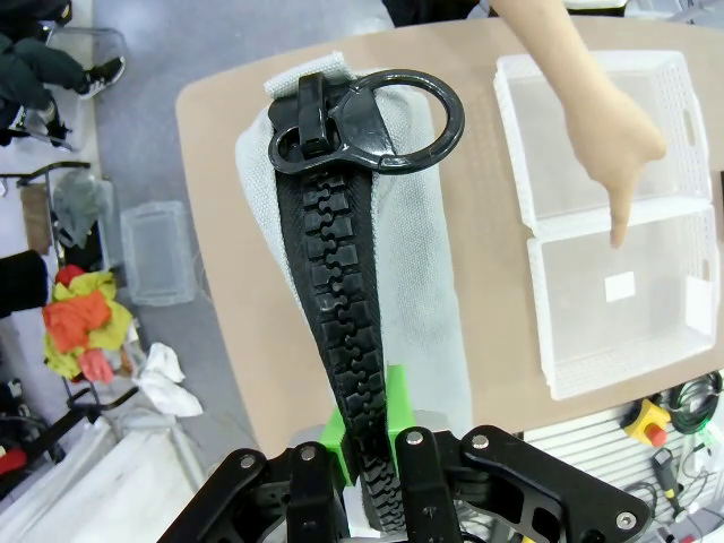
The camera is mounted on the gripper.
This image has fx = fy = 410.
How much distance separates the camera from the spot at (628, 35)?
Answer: 43.3 centimeters
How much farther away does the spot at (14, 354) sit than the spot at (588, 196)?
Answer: 118.4 centimeters
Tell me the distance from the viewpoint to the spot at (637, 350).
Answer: 50.8 centimeters
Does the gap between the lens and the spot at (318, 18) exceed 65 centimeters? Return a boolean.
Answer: true
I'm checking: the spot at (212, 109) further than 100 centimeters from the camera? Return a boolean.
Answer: false
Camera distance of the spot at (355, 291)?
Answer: 11.3 centimeters
